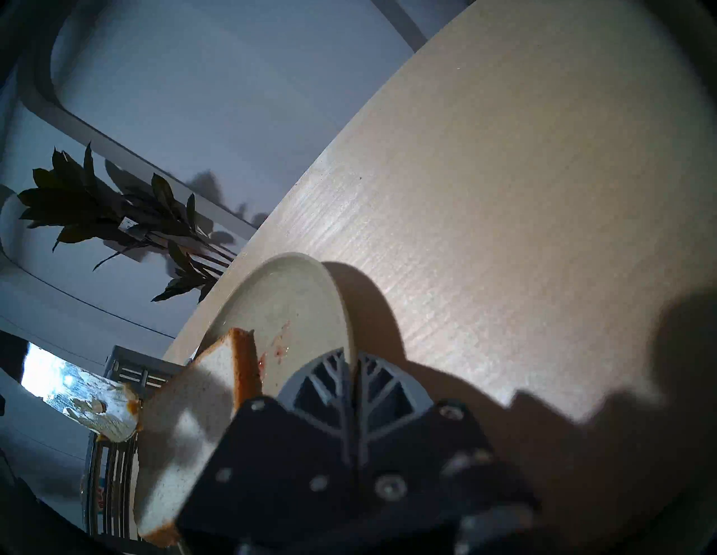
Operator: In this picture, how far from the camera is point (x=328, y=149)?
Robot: 28.5 cm
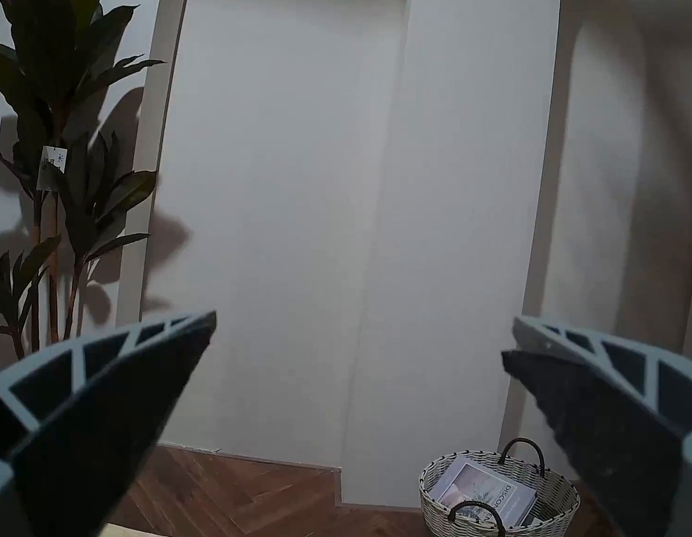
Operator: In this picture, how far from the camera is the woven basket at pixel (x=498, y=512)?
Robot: 108.1 cm
